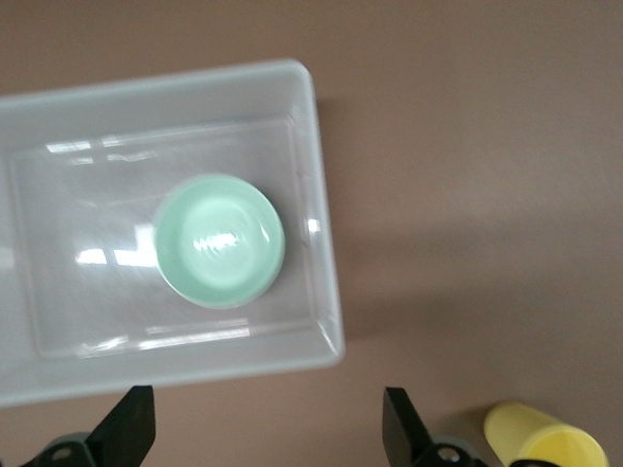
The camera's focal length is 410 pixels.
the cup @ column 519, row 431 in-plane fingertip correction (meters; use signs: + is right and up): (+0.21, -0.11)
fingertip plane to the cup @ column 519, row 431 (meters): 0.20
